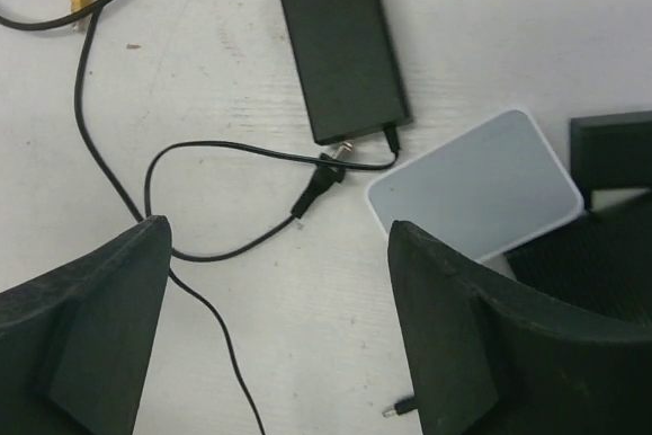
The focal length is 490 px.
In camera coordinates, the plug at (329,175) has a depth of 30 cm.
To line up with the plug at (329,175), the gripper must shift right.
